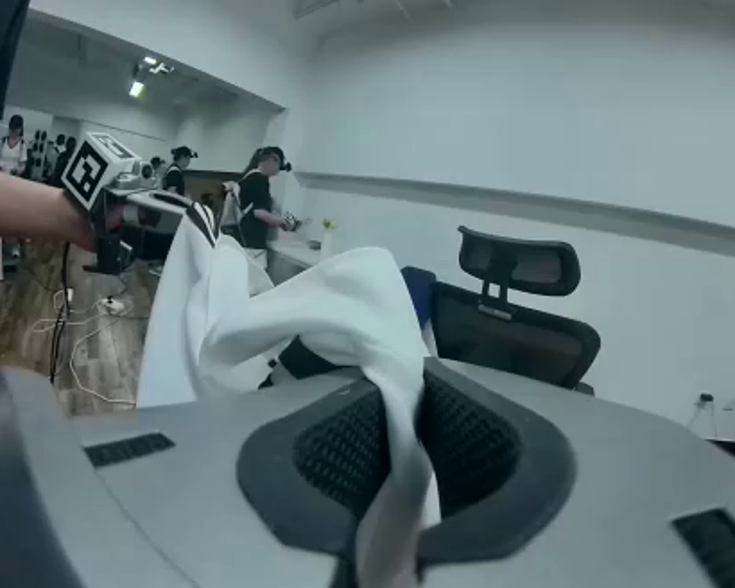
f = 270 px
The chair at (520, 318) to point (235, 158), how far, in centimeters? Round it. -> 437 centimeters.
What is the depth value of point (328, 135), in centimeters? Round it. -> 238 centimeters.
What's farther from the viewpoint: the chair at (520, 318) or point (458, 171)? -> Point (458, 171).
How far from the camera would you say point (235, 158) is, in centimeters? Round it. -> 365 centimeters.
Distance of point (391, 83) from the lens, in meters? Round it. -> 1.86 meters.
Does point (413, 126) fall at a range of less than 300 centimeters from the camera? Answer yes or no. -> Yes.
